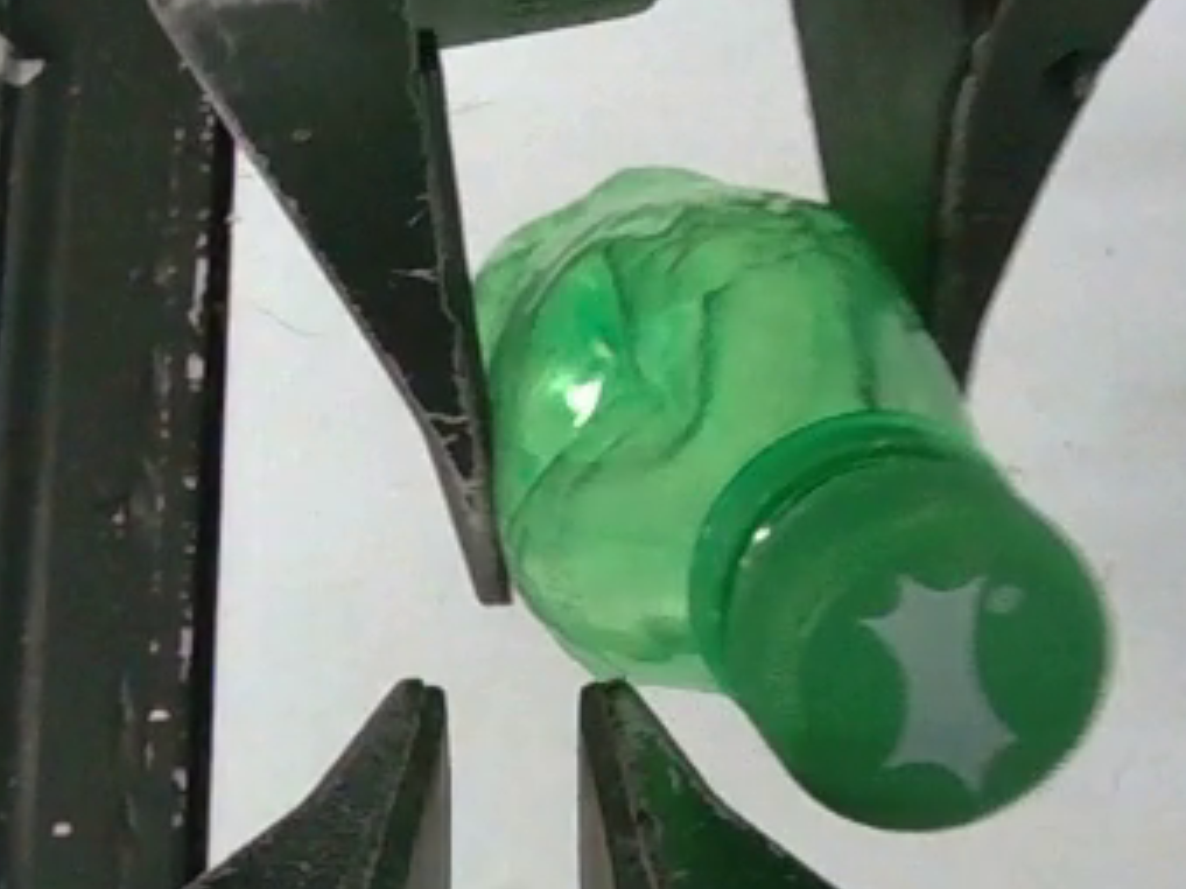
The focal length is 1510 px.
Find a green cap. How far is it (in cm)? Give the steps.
Position in the image: (911, 638)
Edge pixels: (760, 489), (1047, 776)
Size in pixels = sqrt((1047 - 760)^2 + (776 - 489)^2) = 406 px
Actual size ≈ 3.4 cm
Depth = focal length * actual size / size in pixels = 1510 * 3.4 / 406 = 12.6 cm
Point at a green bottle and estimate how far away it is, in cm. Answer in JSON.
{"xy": [778, 544], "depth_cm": 12.7}
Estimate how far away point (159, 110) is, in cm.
43.1
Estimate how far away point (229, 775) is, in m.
0.402
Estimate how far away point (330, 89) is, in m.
0.140
